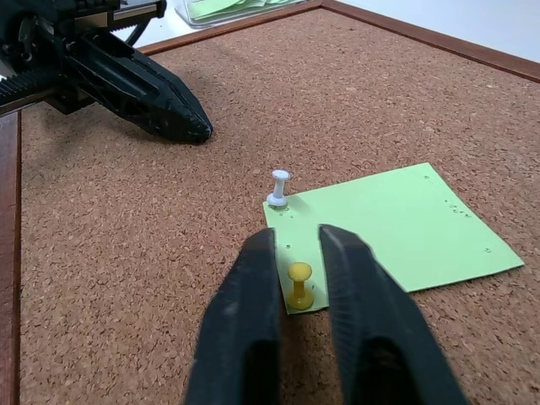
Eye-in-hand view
170 millimetres — is the white pushpin at (278, 188) closer than that to the camera?
A: No
B: Yes
B
What's the depth to the yellow pushpin at (299, 286)?
A: 25 millimetres
B: 13 millimetres
C: 96 millimetres
D: 49 millimetres
C
Given point (536, 111) and point (290, 51), return the one closer to the camera.
A: point (290, 51)
B: point (536, 111)
B
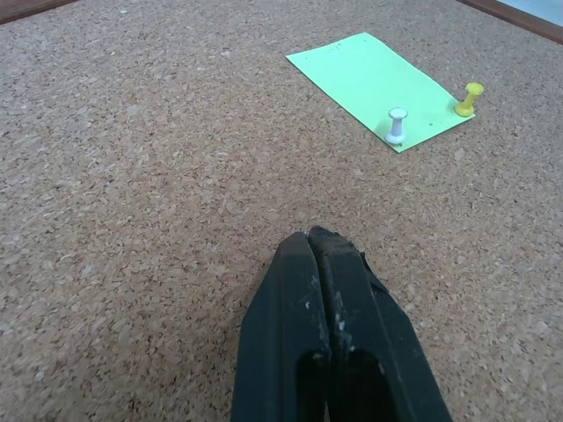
200 millimetres — is the white pushpin at (396, 125) closer than that to the camera?
A: Yes
B: No
A
What's the depth to point (65, 118)?
A: 124 millimetres
B: 1165 millimetres
C: 552 millimetres
D: 262 millimetres
A
Given point (437, 363) and point (500, 200), return the one closer to the camera.
A: point (500, 200)
B: point (437, 363)
B
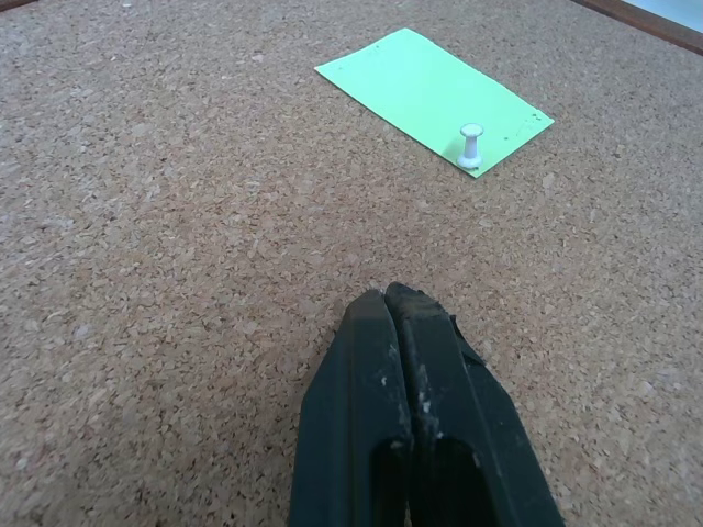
330 millimetres — is the white pin at (469, 146) closer than that to the camera?
A: No
B: Yes
B
What's the depth to point (457, 209)?
A: 723 millimetres
B: 228 millimetres
C: 128 millimetres
D: 406 millimetres
C
Given point (131, 79) and point (55, 204), return the one closer to the camera.
A: point (55, 204)
B: point (131, 79)
A
